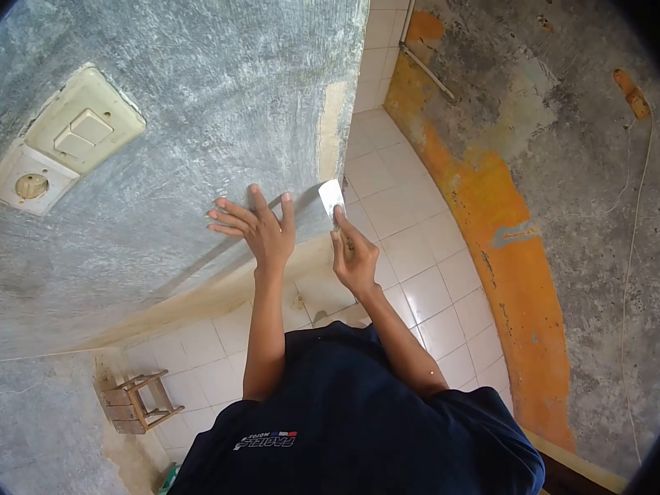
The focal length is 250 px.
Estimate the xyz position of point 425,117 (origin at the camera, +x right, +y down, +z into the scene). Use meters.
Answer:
(0.681, -0.904, 1.520)

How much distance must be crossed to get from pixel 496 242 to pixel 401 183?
2.636 ft

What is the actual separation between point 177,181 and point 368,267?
328 millimetres

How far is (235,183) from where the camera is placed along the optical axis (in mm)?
301

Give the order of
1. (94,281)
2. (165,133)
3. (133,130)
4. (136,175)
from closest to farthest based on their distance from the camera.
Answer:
1. (133,130)
2. (165,133)
3. (136,175)
4. (94,281)

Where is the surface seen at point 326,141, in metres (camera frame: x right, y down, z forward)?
(-0.003, -0.130, 0.291)

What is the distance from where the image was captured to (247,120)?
0.668 ft

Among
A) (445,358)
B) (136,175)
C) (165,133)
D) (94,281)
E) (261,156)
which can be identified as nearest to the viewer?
(165,133)

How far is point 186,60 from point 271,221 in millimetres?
303

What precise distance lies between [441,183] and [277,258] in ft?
5.641

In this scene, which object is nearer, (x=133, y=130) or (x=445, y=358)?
(x=133, y=130)

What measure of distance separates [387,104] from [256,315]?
2.027 meters

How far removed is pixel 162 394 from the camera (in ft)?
4.016

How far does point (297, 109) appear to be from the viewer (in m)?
0.217

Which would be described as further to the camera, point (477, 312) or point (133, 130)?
point (477, 312)

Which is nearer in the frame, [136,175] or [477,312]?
[136,175]

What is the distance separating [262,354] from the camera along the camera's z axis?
39.7 centimetres

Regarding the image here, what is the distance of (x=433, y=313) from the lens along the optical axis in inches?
64.52

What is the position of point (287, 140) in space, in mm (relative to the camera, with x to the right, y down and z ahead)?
(-45, -119, 262)

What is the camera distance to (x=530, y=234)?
3.575ft

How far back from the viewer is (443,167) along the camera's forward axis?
5.384ft

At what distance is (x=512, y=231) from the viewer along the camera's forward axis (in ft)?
3.989

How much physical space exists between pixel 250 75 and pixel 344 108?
11.5 cm
